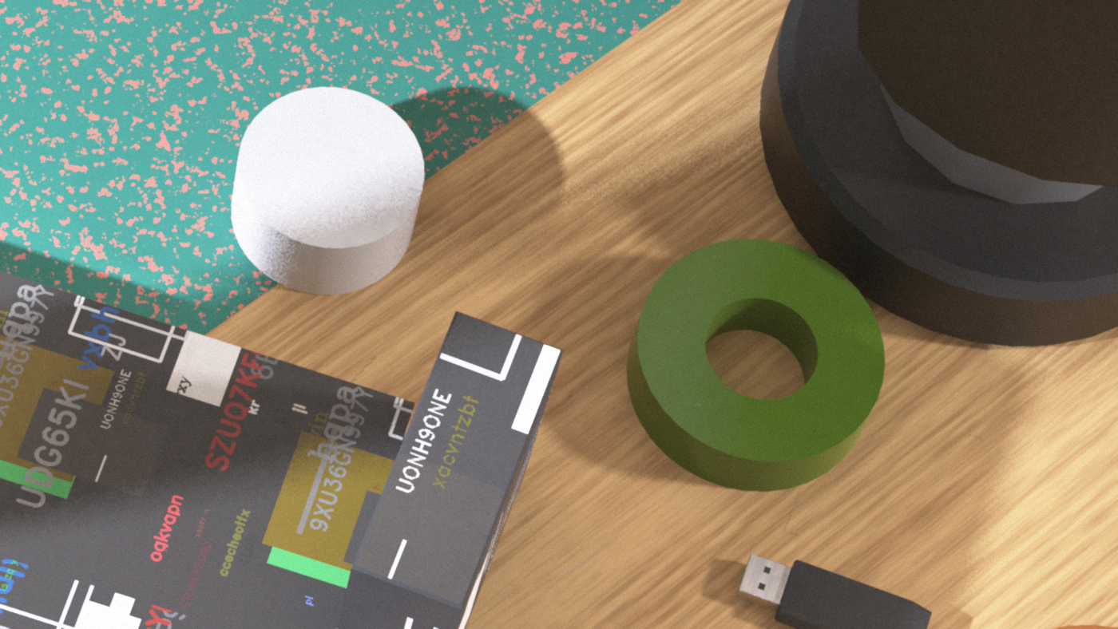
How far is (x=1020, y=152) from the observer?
1.059 metres

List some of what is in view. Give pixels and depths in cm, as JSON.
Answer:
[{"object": "cap", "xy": [327, 190], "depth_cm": 109.1}, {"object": "plug", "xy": [825, 599], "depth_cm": 107.5}]

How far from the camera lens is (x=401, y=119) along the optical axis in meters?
1.106

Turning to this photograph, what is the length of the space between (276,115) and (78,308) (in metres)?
0.081

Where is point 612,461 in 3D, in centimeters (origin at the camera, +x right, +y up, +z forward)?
(1.5, -4.1, 109.5)

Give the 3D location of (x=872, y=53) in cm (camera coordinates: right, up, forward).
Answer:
(8.3, 6.9, 104.3)

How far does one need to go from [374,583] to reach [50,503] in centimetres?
10.5

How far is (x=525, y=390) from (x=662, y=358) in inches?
3.43

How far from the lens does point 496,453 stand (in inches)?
39.46

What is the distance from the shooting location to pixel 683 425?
1.082 metres

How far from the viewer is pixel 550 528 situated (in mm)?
1082

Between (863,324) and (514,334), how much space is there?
0.424ft

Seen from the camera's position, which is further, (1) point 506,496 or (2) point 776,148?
(2) point 776,148

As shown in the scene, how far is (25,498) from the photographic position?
1039 mm

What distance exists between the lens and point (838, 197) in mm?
1108

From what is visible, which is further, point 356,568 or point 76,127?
point 76,127

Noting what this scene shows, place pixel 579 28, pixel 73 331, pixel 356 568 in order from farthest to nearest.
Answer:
pixel 579 28
pixel 73 331
pixel 356 568

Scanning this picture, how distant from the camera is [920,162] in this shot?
43.88 inches
